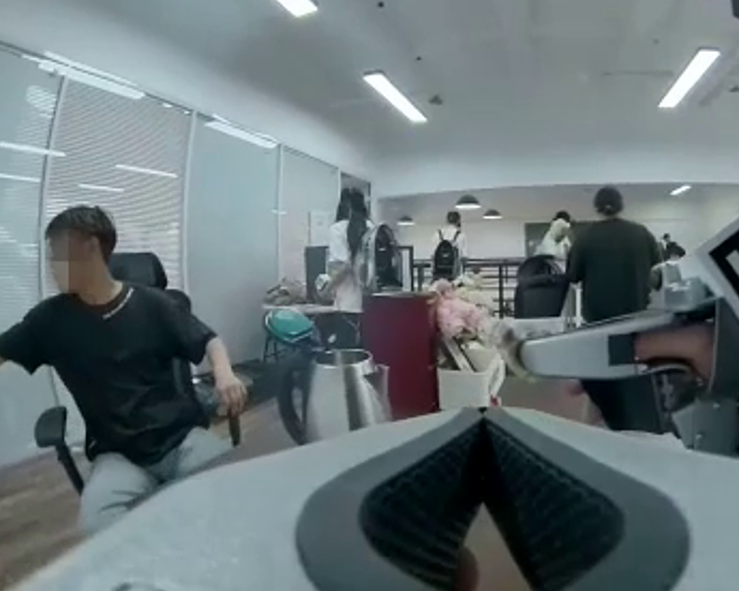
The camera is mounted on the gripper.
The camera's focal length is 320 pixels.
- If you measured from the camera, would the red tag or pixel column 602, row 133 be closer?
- Not in this picture.
- Give the pixel coordinates of a kettle.
- column 345, row 392
